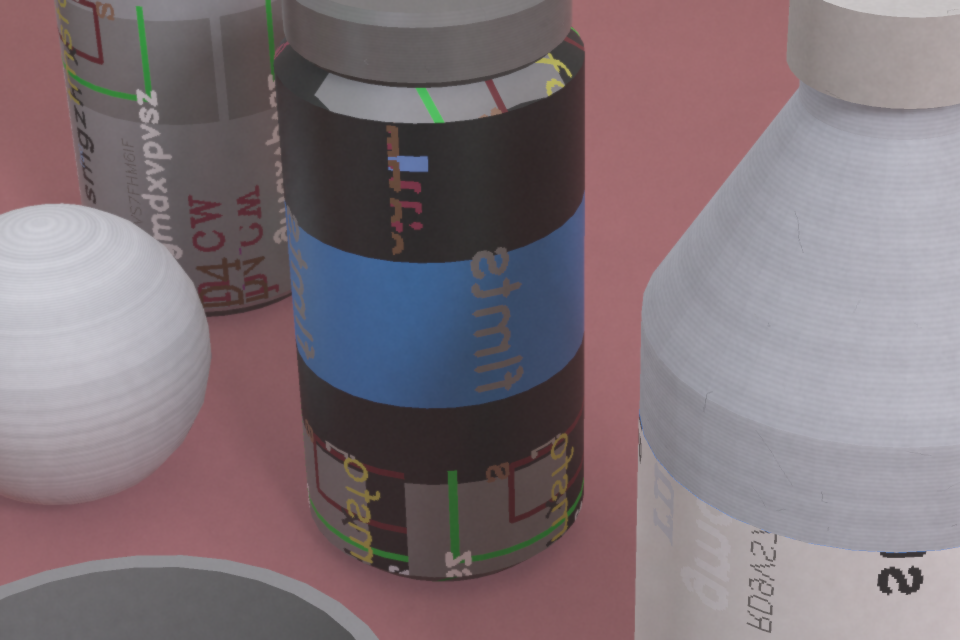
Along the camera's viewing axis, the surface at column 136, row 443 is 463 mm out.
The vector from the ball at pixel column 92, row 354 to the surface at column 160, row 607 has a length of 120 mm.
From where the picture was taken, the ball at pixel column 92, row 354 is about 451 mm away.
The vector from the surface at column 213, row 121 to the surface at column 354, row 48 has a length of 134 mm.
